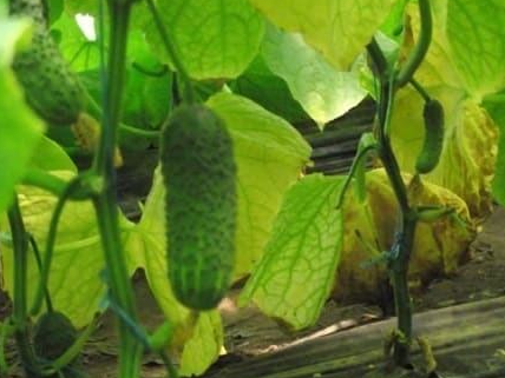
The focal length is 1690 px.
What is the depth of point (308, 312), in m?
1.15
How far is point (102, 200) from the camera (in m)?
0.80
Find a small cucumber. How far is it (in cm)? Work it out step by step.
Position in the image: (198, 204)
Opposite edges: (196, 105), (201, 310)
Apparent size = √((201 - 196)² + (310 - 105)²) = 205 px
Actual size ≈ 9.7 cm
Depth = focal length × actual size / apparent size = 1690 × 9.7 / 205 = 80.0 cm
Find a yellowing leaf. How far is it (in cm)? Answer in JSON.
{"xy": [459, 121], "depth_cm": 117.8}
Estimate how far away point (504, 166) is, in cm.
117.1
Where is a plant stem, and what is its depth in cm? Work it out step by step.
Position in the image: (404, 210)
Opposite edges: (373, 40), (408, 365)
Apparent size = √((408 - 373)² + (365 - 40)²) = 327 px
Actual size ≈ 21.5 cm
Depth = focal length × actual size / apparent size = 1690 × 21.5 / 327 = 111.1 cm
